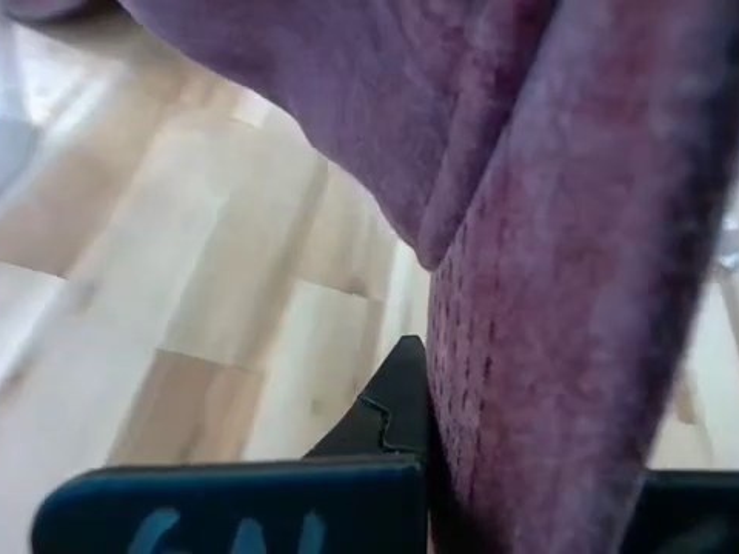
[INFO] depth to the spot at (242, 150): 273 mm
[INFO] lens-to-spot at (253, 411) distance: 201 mm
[INFO] lens-to-spot at (103, 86) distance: 271 mm
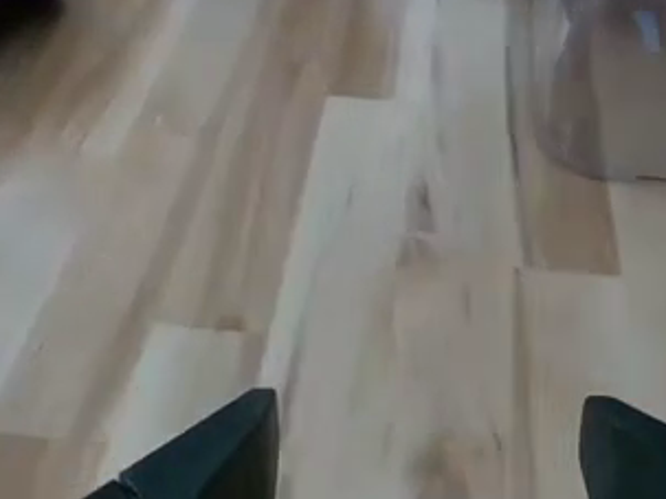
[INFO] depth to the spot at (315, 405): 242 mm
[INFO] lens-to-spot at (163, 355) distance: 258 mm
[INFO] lens-to-spot at (374, 34) distance: 398 mm
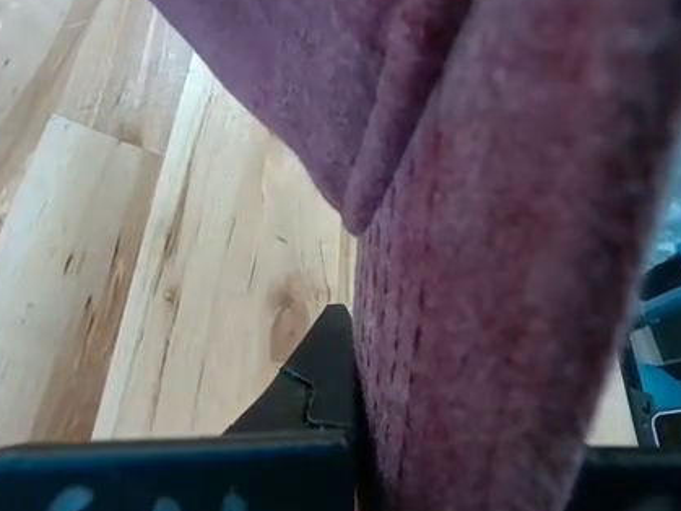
[INFO] depth to the spot at (72, 140): 196 mm
[INFO] lens-to-spot at (242, 383) distance: 198 mm
[INFO] lens-to-spot at (2, 222) distance: 170 mm
